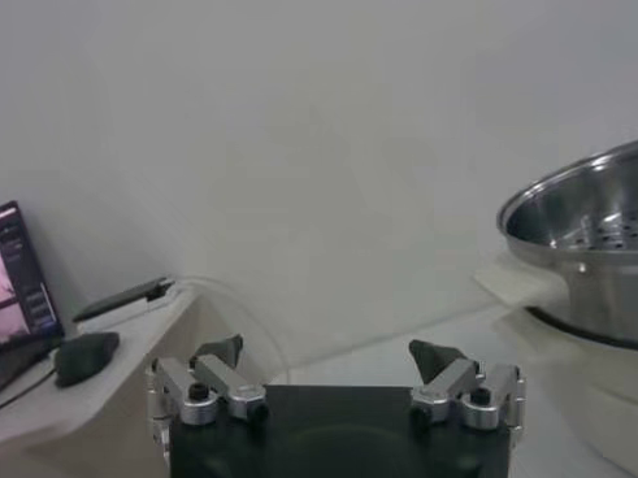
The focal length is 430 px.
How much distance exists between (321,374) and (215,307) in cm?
21.9

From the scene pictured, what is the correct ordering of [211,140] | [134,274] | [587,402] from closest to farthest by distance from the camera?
[587,402], [211,140], [134,274]

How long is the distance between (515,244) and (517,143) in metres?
0.34

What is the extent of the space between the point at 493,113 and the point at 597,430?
0.43 meters

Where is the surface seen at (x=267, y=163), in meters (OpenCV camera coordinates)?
(-0.083, -0.120, 0.677)

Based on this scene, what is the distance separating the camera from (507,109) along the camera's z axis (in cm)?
62.0

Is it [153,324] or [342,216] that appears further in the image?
[342,216]

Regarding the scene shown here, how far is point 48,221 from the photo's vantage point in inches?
29.07

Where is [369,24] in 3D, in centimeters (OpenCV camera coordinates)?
(7.2, -30.7, 61.0)

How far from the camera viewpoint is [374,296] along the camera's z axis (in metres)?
0.72

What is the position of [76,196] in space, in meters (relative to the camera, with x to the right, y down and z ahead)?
(-0.417, -0.072, 0.722)

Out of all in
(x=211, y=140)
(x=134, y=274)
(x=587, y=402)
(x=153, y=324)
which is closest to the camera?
(x=587, y=402)

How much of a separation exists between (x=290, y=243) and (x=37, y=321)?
0.46 m

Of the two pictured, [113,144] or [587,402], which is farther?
[113,144]

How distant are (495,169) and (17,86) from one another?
77.3 centimetres

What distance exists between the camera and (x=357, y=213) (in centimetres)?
68.3

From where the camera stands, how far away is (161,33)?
0.64 meters

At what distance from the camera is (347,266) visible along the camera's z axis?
2.320 feet

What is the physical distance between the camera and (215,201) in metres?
0.70

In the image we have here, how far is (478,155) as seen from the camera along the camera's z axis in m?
0.64

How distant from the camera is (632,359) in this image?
292mm

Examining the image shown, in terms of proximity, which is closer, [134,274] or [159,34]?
[159,34]

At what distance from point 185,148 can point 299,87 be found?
0.680 ft
